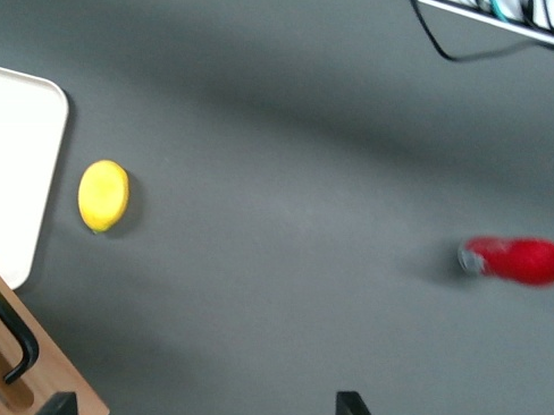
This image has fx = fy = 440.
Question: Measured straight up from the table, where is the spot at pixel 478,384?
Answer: 0.0 inches

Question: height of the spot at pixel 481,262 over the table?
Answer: 2.1 inches

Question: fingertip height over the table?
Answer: 16.2 inches

